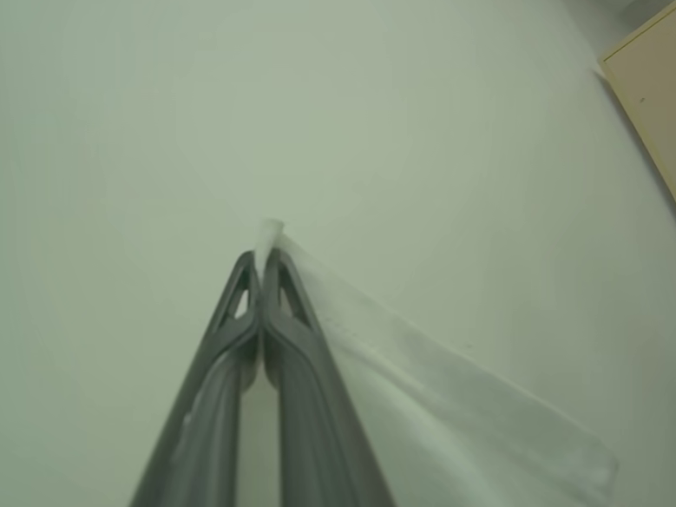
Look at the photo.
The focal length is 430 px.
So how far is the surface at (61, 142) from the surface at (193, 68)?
Somewhere around 0.094 m.
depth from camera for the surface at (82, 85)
The depth is 0.234 m.
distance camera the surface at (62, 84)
The depth is 0.232 m.
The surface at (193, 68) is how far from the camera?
Approximately 0.251 m.
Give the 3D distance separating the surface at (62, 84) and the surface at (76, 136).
0.038 m or so.
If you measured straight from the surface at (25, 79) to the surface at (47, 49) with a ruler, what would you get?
Estimated: 0.024 m.
